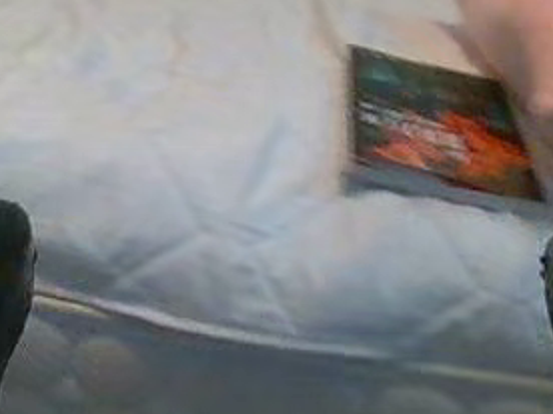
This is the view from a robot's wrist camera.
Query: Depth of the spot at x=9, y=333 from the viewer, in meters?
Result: 0.093 m
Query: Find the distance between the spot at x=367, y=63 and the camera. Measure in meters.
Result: 0.704 m
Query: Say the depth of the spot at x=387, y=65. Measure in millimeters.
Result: 707 mm
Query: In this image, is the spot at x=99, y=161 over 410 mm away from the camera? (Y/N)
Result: Y
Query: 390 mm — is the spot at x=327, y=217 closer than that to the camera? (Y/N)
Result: N
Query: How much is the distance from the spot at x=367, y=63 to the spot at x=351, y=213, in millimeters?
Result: 199 mm
